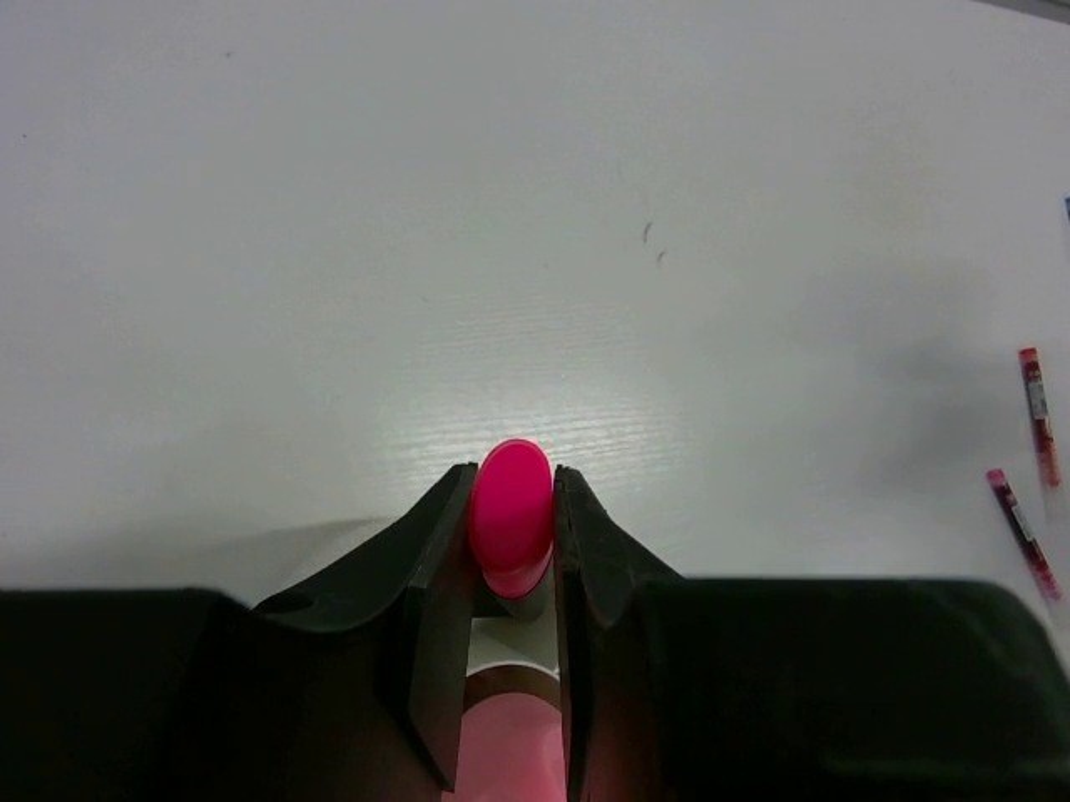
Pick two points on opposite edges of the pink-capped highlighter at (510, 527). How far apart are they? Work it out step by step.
True size ~ 3.2 cm
Opposite edges: (510, 440), (510, 598)
Size in pixels = 598 - 440 = 158 px
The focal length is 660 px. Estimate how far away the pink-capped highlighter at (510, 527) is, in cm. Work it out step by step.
Depth = focal length * true size / size in pixels = 660 * 3.2 / 158 = 13.4 cm
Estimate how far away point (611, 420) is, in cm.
35.7
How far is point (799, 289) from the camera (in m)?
0.433
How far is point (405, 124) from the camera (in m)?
0.331
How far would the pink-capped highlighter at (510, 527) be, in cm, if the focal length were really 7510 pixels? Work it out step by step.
Depth = focal length * true size / size in pixels = 7510 * 3.2 / 158 = 152.1 cm
